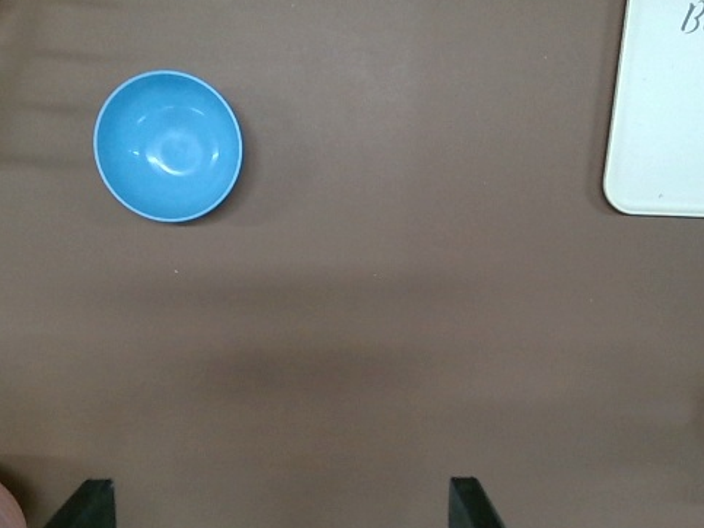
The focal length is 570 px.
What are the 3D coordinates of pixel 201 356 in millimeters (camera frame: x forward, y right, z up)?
(598, -162, -100)

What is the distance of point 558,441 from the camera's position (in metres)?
0.64

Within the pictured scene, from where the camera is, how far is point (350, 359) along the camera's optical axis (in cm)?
61.0

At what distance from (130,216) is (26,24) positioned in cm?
20.6

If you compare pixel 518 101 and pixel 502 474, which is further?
pixel 502 474

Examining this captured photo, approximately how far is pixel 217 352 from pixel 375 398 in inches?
7.04

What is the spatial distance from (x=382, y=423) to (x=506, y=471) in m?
0.15

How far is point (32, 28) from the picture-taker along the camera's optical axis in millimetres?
530

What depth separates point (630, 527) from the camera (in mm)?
669

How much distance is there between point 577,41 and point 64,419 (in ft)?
2.18

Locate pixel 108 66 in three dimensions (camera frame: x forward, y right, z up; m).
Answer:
(0.541, -0.238, 0.193)

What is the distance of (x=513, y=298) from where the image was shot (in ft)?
2.00

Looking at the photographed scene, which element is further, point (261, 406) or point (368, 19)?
point (261, 406)

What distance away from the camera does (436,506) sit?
25.49 inches

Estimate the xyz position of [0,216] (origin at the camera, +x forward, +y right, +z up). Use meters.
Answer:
(0.558, -0.361, 0.049)

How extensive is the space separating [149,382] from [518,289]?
40.9cm

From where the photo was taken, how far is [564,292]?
61.3 centimetres

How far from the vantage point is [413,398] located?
2.043ft

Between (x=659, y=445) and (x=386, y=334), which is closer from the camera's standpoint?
(x=386, y=334)

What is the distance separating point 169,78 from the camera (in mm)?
504

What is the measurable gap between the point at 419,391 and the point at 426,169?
9.40 inches
